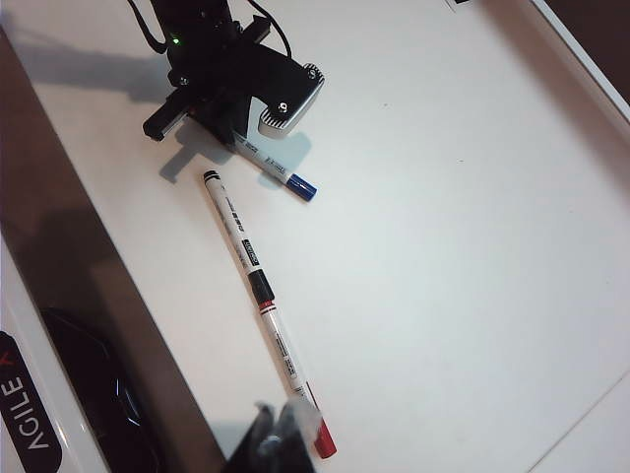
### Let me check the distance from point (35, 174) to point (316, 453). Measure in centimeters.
Somewhere around 114.7 cm.

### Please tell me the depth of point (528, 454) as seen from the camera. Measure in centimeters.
It's roughly 44.7 cm from the lens.

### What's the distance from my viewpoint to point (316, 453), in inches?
About 15.6 in.

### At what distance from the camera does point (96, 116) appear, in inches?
It's 17.8 in away.

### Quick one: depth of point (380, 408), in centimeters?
Roughly 42.5 cm.

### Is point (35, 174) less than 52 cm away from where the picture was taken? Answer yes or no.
No

